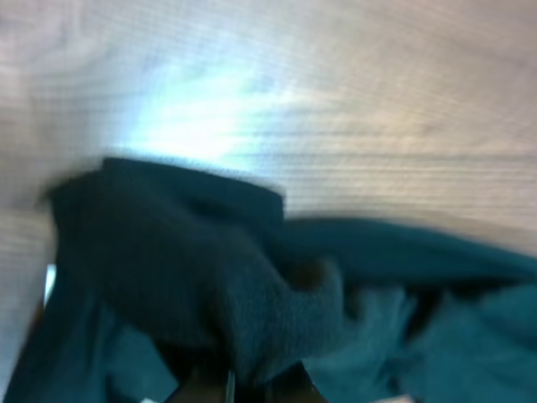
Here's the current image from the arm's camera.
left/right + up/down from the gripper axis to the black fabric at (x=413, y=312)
Right by 17.0cm; down by 19.5cm.
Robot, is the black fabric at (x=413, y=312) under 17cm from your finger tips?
No.
